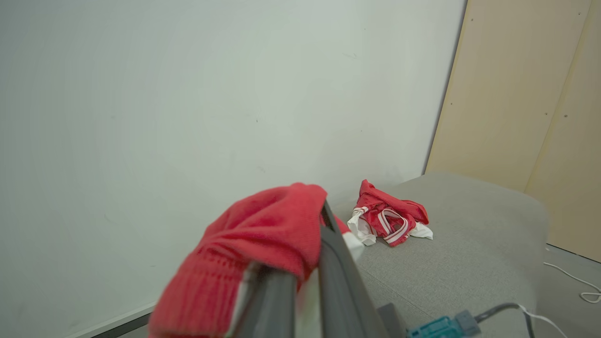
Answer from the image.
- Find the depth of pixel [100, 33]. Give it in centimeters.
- 43.7 centimeters.
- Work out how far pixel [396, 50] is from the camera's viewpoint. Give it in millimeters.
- 1061 millimeters.
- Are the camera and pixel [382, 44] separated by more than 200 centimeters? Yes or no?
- No.
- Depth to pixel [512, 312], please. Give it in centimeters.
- 40.8 centimeters.
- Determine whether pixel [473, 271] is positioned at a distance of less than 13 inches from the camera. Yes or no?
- No.
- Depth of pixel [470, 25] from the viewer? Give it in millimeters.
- 1153 millimeters.
